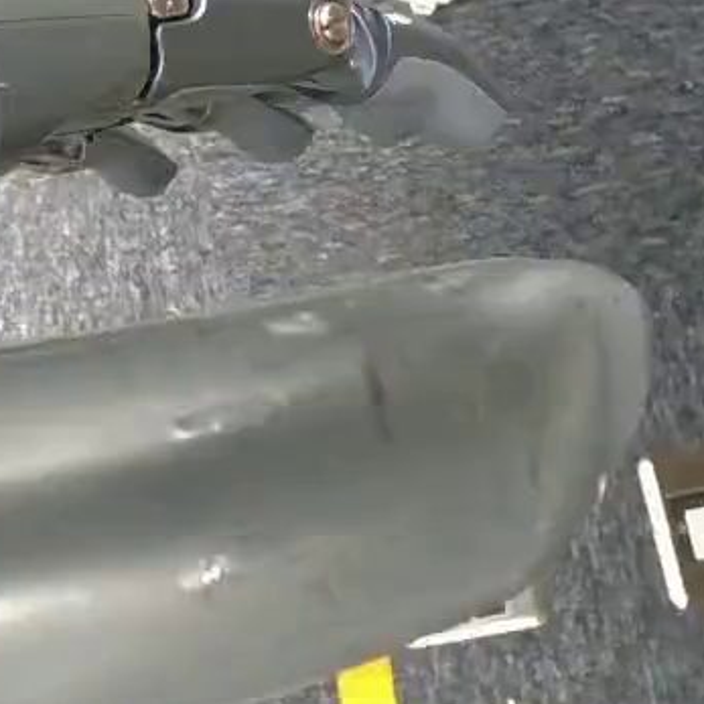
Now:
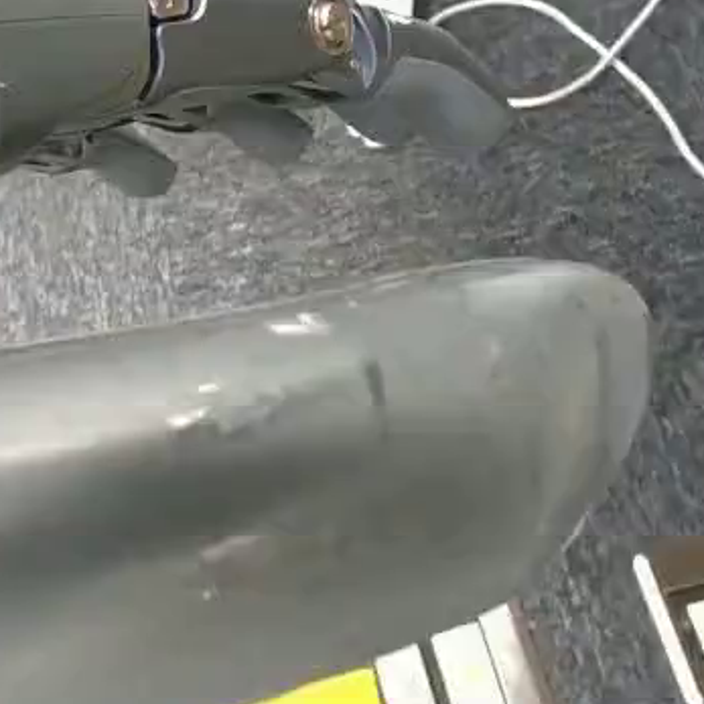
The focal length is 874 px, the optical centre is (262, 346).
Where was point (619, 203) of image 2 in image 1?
[674, 98]
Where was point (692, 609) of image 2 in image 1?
[690, 515]
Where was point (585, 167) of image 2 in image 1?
[642, 54]
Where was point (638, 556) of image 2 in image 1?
[644, 461]
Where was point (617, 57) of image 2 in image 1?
out of view
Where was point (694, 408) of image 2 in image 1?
out of view
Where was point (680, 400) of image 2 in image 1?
out of view
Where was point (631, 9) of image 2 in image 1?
out of view
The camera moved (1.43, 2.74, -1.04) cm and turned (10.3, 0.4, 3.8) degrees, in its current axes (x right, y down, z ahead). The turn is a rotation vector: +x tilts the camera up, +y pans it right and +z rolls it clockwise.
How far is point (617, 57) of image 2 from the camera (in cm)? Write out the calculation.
Match in image 1: out of view, so can't triangulate
Depth by eye ≈ 80.5 cm
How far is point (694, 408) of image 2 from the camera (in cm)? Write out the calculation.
Match in image 1: out of view, so can't triangulate
Depth by eye ≈ 68.6 cm
